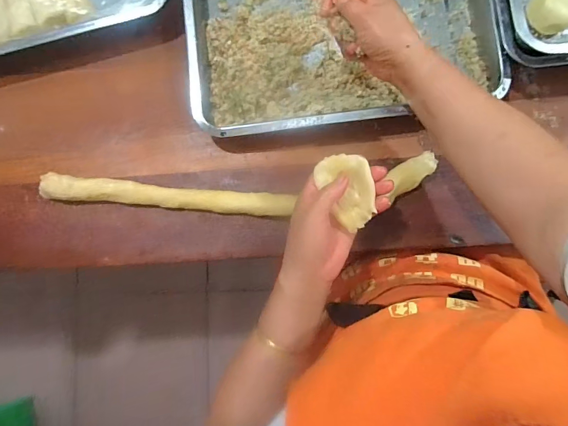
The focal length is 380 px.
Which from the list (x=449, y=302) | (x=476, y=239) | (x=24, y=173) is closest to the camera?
(x=449, y=302)

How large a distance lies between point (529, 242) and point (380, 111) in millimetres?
218

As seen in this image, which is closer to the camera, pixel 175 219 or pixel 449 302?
pixel 449 302

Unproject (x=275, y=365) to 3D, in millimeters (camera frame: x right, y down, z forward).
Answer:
(-9, 159, 391)

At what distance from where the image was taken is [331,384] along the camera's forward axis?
271 mm

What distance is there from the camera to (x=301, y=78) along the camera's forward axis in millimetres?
503

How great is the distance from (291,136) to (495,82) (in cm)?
26.3

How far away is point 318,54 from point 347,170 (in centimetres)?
20.9

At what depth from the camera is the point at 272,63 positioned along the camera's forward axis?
49.7 cm

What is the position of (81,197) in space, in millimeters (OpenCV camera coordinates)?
(-266, -21, 493)

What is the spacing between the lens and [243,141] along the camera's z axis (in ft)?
1.684

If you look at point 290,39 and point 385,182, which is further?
point 290,39

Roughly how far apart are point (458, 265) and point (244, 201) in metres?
0.296

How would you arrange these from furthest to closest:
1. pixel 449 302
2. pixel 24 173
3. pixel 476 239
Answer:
pixel 24 173
pixel 476 239
pixel 449 302

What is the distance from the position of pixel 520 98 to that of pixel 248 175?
377mm

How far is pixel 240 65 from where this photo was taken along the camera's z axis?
1.610 feet

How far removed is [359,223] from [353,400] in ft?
0.658

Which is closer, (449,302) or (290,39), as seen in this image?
(449,302)

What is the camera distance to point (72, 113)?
52.4 centimetres

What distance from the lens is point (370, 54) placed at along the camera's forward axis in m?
0.410

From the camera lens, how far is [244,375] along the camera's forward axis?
0.390m

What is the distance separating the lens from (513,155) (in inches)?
13.76

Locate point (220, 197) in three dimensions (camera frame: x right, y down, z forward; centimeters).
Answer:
(-8.4, -2.0, 49.6)
